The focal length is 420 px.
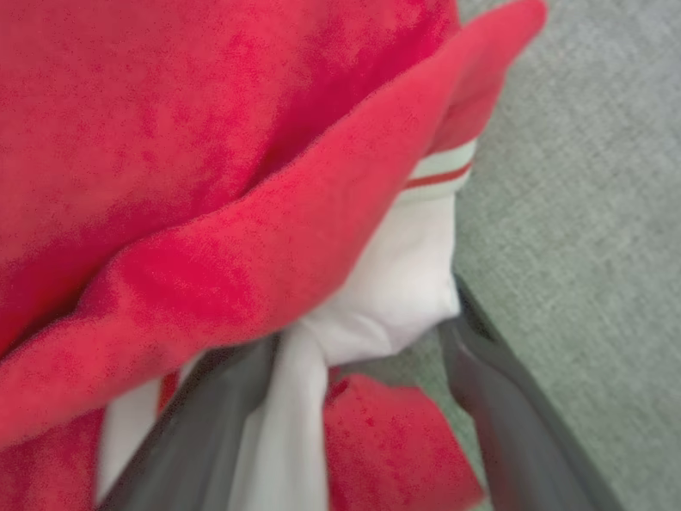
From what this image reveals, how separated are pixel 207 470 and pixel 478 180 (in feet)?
0.262

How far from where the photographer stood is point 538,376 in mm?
101

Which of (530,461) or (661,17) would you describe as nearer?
(530,461)

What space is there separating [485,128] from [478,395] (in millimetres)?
58

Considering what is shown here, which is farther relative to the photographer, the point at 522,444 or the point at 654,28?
the point at 654,28

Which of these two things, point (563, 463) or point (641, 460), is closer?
point (563, 463)

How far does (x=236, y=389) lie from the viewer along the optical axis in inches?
3.13

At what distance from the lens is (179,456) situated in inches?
2.56

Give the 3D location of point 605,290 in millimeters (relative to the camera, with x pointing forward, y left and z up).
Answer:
(101, -65, -9)

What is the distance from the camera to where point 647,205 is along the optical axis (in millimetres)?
100

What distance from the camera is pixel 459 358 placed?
0.083 metres

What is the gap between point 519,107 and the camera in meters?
0.095

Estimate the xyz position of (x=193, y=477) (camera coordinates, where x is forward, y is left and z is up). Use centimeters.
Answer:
(6.4, 2.3, -3.4)

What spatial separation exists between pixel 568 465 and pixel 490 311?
0.043m

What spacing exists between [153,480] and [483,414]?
0.178ft

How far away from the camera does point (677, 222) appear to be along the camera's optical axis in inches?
3.98

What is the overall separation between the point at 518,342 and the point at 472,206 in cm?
3.5

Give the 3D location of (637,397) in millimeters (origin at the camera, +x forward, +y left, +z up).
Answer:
(104, -77, -37)

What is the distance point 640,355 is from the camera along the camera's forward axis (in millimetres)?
103

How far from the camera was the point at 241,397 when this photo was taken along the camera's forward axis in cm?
8.0

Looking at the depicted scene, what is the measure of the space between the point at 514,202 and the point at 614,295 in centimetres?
3.5
